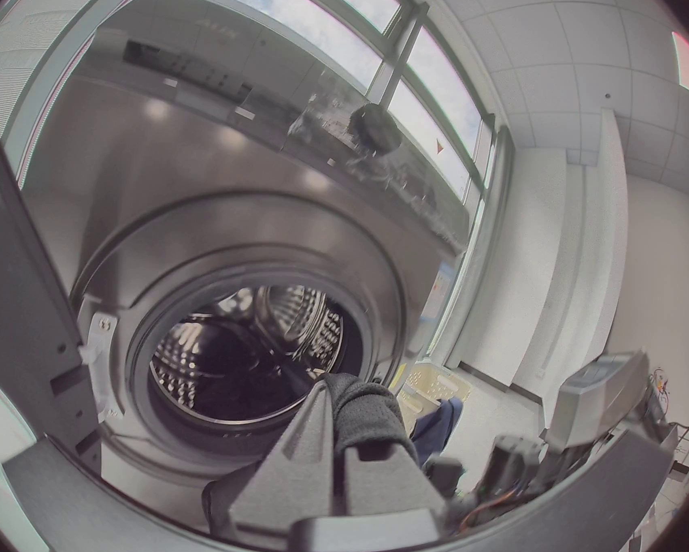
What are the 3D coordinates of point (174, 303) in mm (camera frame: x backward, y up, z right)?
(-147, -25, -144)

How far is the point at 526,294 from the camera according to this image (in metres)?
1.782

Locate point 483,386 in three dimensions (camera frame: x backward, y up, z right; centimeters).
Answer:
(-187.3, -117.8, 149.9)

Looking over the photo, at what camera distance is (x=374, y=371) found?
1.129 ft

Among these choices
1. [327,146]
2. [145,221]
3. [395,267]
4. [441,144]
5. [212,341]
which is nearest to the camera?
[145,221]

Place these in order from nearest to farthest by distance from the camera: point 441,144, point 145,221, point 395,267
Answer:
point 145,221, point 395,267, point 441,144

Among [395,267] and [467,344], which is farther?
[467,344]

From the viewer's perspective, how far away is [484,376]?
1.924 metres

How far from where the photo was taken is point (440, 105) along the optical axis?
1321 millimetres

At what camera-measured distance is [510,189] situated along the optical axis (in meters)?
2.054

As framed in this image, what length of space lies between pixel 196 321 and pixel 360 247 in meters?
0.415

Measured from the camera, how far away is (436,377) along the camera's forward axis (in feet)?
2.920

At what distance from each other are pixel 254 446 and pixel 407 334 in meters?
0.319

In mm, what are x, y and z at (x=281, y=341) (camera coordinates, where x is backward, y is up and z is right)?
(-565, -187, -176)

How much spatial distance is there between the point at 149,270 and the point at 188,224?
5.2 cm

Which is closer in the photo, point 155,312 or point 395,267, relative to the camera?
point 155,312

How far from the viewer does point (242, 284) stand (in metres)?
0.178

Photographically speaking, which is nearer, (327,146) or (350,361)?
(327,146)

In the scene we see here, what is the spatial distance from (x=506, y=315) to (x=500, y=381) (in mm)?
699

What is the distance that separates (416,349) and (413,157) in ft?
1.101

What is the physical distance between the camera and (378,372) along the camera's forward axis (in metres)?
0.350

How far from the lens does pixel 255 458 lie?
0.240m

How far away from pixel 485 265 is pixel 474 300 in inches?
15.30
